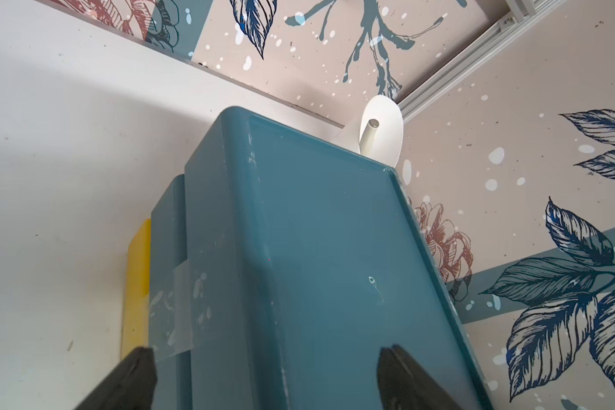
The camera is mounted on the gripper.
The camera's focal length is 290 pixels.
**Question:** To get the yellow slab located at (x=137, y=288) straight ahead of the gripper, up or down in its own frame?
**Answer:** down

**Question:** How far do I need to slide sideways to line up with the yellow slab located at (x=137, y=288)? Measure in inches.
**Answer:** 5 inches to the left

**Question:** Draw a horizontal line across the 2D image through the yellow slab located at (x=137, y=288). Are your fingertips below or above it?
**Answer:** below

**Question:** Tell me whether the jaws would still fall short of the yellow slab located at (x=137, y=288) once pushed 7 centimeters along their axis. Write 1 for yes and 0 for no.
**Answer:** 1

